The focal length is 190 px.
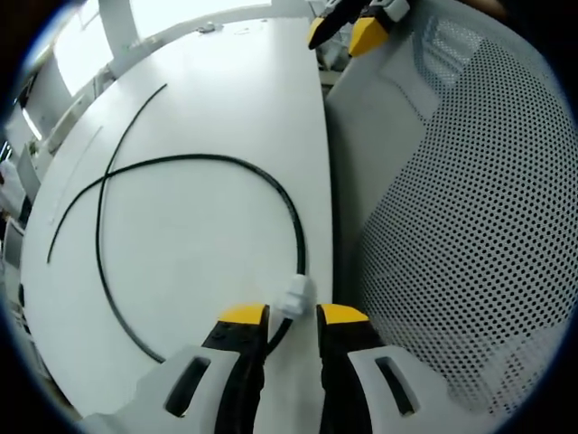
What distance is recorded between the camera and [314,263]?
14.9cm

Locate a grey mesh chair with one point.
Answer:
(470, 227)

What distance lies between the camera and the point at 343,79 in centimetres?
20.9

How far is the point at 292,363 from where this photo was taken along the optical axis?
115 millimetres

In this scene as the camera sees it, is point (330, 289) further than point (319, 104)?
No

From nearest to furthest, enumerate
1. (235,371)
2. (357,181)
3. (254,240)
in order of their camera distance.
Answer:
1. (235,371)
2. (254,240)
3. (357,181)

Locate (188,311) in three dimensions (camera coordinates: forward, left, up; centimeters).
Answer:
(12.9, 8.7, -7.7)

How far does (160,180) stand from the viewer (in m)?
0.18

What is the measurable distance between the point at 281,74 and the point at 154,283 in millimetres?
380

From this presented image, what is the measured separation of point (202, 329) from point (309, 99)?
0.31m

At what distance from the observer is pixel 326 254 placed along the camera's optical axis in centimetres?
15.2

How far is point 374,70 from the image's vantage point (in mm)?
158

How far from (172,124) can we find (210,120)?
0.239 ft

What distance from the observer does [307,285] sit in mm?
129

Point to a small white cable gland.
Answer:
(295, 297)

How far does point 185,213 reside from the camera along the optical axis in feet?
0.55

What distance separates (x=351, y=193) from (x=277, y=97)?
0.19 metres

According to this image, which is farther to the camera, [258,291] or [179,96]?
[179,96]

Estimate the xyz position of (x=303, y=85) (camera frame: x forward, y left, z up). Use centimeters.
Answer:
(26.6, -2.0, 22.4)
